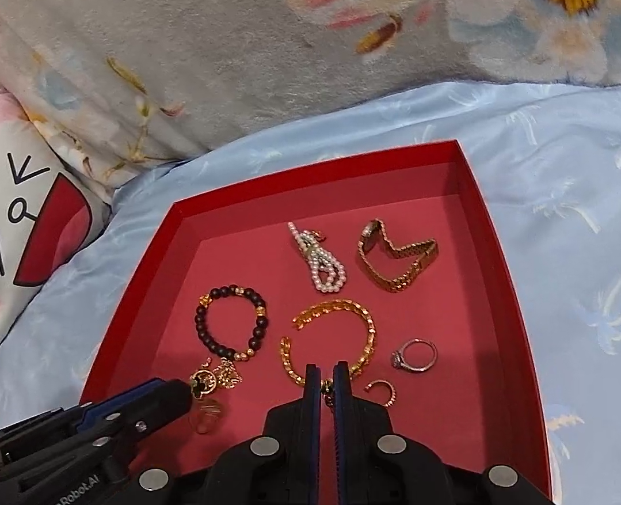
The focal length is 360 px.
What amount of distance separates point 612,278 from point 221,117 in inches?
16.57

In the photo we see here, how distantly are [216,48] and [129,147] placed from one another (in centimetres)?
22.2

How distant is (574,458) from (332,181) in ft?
0.79

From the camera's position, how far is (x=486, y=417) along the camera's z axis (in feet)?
0.47

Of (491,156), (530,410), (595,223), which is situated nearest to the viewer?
(530,410)

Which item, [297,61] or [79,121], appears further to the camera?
[79,121]

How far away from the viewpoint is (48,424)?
4.97 inches

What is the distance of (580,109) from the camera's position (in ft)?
0.78

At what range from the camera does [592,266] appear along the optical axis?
0.561 feet

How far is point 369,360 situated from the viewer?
18.9 centimetres

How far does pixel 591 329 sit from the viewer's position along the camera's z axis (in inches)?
5.88

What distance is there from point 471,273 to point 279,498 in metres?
0.18

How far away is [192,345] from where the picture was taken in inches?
9.50

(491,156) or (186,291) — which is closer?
(491,156)

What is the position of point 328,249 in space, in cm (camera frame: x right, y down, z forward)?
(1.3, -0.3, 26.3)

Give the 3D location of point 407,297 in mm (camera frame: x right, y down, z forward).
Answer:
(59, 27, 212)

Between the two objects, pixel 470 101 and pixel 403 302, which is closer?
pixel 403 302

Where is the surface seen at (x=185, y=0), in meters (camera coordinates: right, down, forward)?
(-0.128, -0.258, 0.278)

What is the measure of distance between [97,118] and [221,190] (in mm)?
303

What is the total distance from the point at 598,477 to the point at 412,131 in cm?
29.6

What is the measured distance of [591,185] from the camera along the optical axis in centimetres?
19.8

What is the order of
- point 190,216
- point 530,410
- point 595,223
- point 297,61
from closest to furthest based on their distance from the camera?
point 530,410, point 595,223, point 190,216, point 297,61

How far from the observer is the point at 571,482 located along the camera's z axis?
0.340ft
